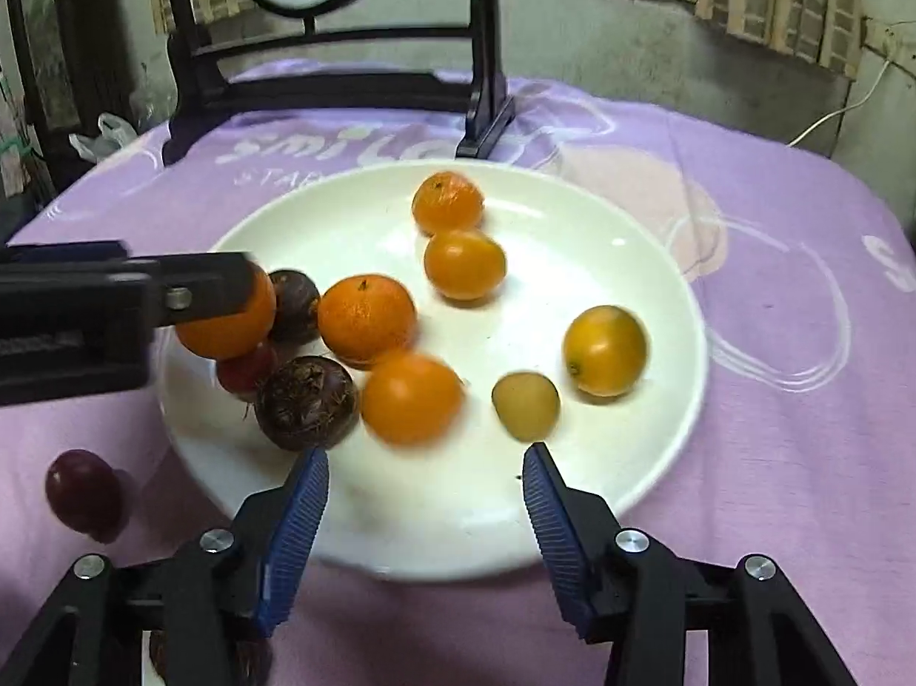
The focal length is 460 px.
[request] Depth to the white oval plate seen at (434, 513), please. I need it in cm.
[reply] 16.1 centimetres
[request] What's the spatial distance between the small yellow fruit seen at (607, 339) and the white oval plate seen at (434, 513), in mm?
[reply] 94 millimetres
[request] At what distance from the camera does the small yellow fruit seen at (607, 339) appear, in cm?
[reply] 17.0 centimetres
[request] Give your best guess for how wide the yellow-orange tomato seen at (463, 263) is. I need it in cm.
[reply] 4.0 centimetres
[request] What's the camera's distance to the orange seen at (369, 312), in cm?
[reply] 18.9 centimetres
